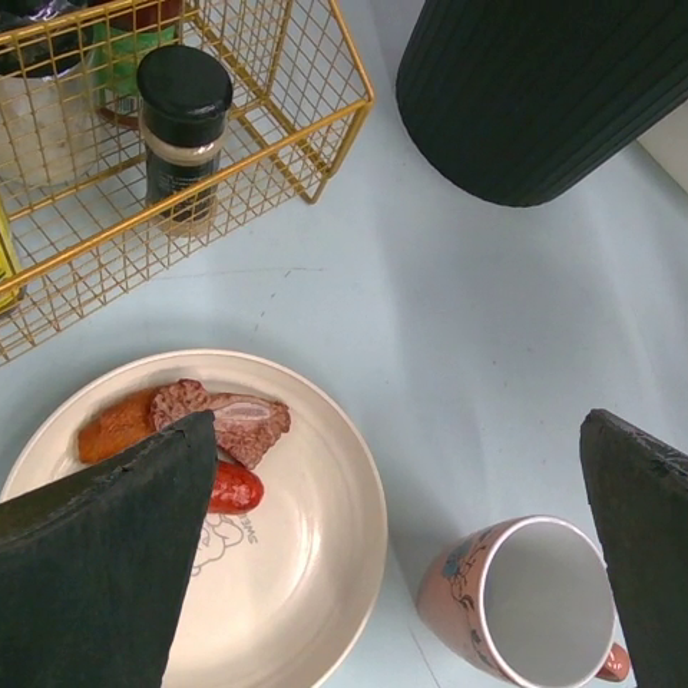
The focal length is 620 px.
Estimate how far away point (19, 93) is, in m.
0.268
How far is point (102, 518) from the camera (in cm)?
9.3
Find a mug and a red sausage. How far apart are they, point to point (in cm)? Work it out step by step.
Mug: at (515, 602), depth ≈ 36.6 cm
Red sausage: at (237, 495), depth ≈ 33.3 cm
Difference across the image ≈ 17.2 cm
Depth difference = 36.6 - 33.3 = 3.3 cm
Total distance = √(difference across the image² + depth difference²) = √(17.2² + 3.3²) = 17.5 cm
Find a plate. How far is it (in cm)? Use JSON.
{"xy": [287, 565], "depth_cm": 35.4}
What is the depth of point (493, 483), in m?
0.426
